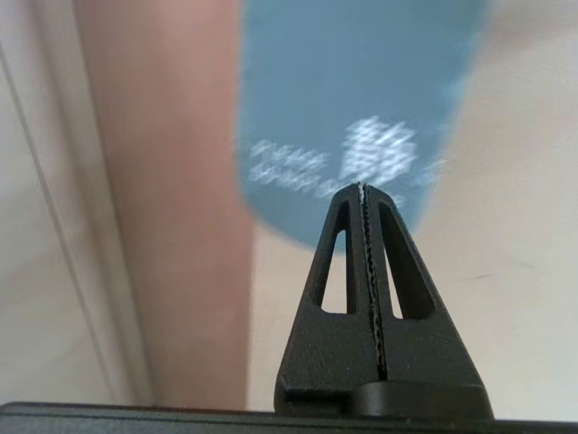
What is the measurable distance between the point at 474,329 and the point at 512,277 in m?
0.05

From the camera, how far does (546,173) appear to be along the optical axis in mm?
189

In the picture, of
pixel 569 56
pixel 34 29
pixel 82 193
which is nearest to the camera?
pixel 569 56

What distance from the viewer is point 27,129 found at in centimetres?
45.7

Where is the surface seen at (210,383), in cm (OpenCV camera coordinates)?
(-15.4, 32.4, 77.4)

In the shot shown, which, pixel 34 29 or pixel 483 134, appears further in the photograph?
pixel 34 29

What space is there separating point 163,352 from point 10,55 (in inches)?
23.12

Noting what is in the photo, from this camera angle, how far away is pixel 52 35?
447mm

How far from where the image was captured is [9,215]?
470 mm

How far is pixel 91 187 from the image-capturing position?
1.803ft

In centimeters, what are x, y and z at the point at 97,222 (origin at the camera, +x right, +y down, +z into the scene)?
(-27.4, 0.8, 57.9)

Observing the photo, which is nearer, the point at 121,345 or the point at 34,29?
the point at 34,29

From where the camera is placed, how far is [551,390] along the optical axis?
0.24 metres

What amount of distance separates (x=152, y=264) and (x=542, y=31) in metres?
0.62

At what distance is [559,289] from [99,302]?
0.62 metres

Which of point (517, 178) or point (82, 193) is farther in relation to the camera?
point (82, 193)

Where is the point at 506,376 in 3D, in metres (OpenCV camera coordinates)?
(0.150, 0.111, 0.258)

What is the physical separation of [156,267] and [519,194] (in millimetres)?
579

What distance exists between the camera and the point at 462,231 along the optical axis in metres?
0.23

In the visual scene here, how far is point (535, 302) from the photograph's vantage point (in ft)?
0.74

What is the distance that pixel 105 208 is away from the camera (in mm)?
586

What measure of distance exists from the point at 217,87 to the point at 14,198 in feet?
0.88

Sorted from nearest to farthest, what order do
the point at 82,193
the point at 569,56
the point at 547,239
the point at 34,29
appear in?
the point at 569,56 < the point at 547,239 < the point at 34,29 < the point at 82,193
